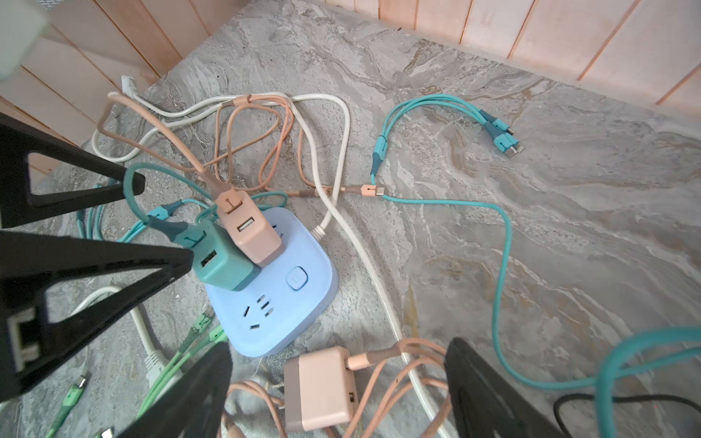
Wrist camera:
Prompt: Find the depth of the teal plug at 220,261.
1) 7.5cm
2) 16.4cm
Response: 2

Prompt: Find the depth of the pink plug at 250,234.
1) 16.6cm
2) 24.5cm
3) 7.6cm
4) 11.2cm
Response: 1

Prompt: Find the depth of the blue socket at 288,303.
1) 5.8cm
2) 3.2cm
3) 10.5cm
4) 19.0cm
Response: 4

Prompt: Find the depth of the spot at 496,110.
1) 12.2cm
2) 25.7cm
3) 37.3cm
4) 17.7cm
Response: 2

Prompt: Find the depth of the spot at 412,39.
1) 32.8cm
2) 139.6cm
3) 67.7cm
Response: 1

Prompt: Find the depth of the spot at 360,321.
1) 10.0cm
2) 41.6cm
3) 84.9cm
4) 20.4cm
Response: 4

